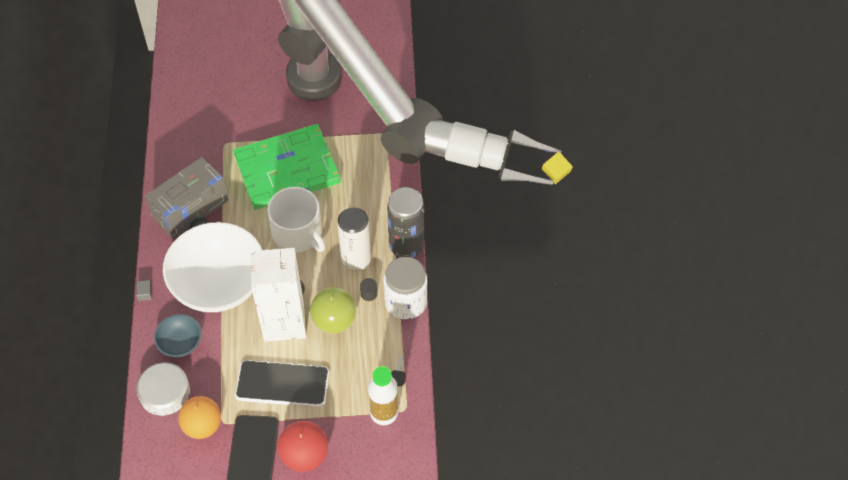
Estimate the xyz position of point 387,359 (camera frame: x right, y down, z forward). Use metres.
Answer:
(-0.063, 0.205, 2.173)

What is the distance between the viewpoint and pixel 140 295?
2.219 m

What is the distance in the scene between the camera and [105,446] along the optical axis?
2.932 metres

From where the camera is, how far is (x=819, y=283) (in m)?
3.161

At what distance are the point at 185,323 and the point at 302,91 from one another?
52.7 centimetres

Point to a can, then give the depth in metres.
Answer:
(354, 238), 2.167 metres

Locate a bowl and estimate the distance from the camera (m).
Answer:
[211,267], 2.264 m

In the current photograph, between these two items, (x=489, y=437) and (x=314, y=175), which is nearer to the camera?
(x=314, y=175)

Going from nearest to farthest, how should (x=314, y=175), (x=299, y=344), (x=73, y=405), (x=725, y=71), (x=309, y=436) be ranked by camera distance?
(x=309, y=436) → (x=299, y=344) → (x=314, y=175) → (x=73, y=405) → (x=725, y=71)

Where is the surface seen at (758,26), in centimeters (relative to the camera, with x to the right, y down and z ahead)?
(95.1, -60.7, 360.1)

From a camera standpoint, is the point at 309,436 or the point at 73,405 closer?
the point at 309,436

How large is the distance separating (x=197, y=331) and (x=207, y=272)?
0.123 meters

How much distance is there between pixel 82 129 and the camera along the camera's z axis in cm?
312.8

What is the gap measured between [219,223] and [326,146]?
26.9 centimetres

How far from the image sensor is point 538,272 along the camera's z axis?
10.424 feet

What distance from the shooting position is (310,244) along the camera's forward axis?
2.279 meters

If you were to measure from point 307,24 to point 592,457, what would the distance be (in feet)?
4.050

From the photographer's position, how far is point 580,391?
3006 mm

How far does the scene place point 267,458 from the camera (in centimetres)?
207.0
